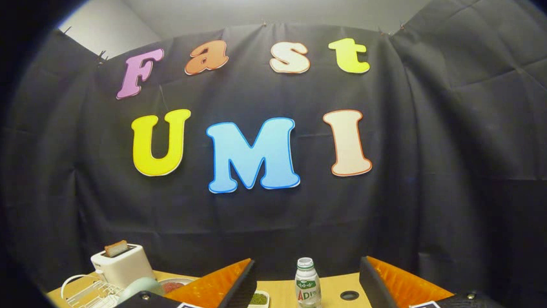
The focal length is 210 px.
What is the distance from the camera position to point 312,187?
761mm

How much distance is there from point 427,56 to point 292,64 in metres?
0.611

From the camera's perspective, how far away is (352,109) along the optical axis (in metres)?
0.813

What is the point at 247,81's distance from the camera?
84.9cm

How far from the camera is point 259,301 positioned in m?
0.450

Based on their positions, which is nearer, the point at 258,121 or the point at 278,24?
the point at 258,121

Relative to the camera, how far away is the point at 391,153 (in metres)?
0.762

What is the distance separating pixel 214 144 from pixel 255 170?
199 mm

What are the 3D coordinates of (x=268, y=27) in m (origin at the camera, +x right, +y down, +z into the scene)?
(-0.062, -0.759, 0.917)

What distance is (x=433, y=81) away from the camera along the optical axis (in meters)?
0.646

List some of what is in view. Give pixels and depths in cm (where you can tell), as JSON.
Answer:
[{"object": "white wire dish rack", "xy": [90, 300]}, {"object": "white toaster", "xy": [120, 263]}, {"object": "pale green plate", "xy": [139, 287]}, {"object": "small drink bottle", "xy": [308, 289], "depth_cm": 37.3}]

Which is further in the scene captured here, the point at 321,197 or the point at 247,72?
the point at 247,72

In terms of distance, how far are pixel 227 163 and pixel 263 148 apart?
5.87 inches

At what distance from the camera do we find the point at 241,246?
0.728m

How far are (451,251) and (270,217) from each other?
0.712 metres

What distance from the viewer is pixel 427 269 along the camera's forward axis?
54.9 centimetres

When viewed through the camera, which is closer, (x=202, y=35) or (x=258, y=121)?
(x=258, y=121)

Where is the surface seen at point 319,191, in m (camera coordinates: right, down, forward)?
(0.168, 0.158, 0.757)
